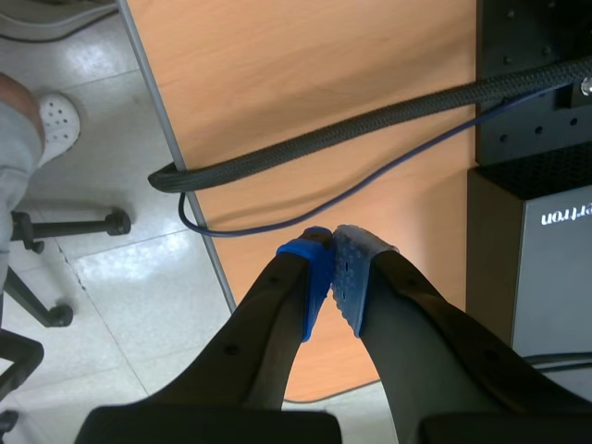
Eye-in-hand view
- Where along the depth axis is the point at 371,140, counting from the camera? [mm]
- The camera is 288 mm from the point at 371,140.
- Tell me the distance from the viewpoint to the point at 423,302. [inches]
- It's about 3.2 in away.
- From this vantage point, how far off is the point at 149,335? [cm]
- 115.8 cm from the camera.
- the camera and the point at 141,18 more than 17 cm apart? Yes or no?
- yes
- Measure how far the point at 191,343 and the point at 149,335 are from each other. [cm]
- approx 13.6 cm
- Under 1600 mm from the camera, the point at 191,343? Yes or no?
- yes
